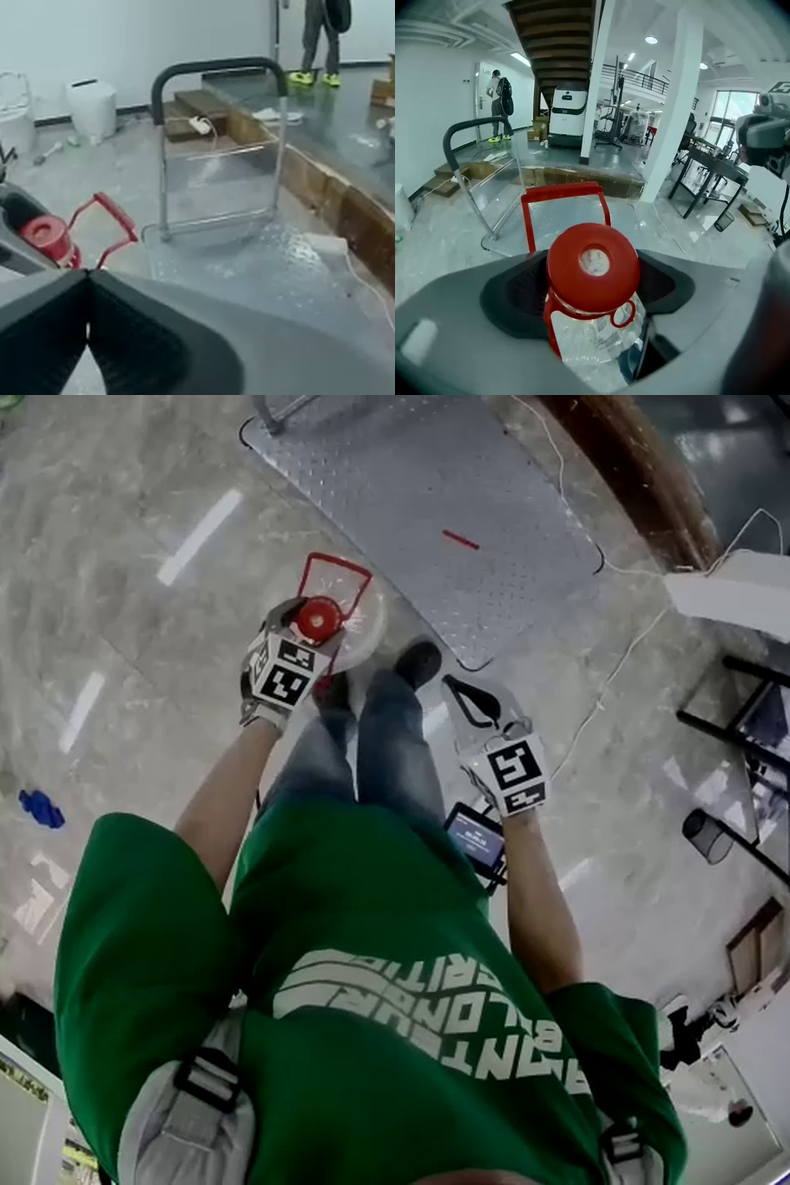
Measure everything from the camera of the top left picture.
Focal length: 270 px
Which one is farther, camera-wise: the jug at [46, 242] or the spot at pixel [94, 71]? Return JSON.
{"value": "spot at pixel [94, 71]"}
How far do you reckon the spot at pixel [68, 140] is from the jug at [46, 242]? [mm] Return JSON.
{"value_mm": 2323}
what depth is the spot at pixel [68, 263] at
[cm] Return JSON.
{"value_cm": 31.3}
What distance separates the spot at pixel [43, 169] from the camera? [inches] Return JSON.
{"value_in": 73.1}
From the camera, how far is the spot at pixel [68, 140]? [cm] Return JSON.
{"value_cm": 228.1}
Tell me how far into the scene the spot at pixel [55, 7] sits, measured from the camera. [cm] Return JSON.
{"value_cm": 200.1}
